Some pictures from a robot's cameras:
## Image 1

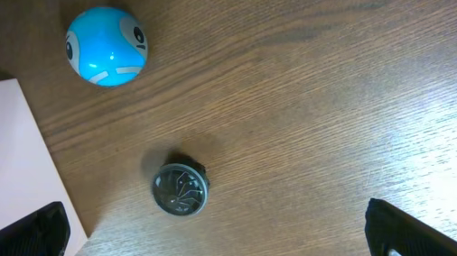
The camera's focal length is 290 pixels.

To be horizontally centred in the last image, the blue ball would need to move right.
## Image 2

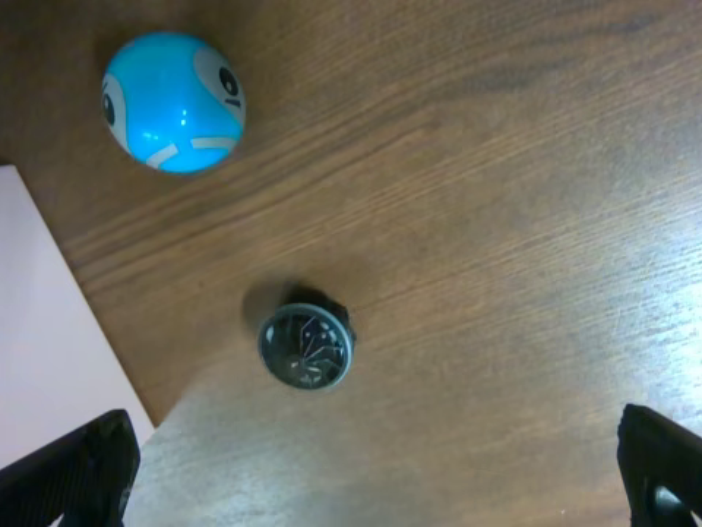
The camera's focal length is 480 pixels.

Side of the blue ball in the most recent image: left.
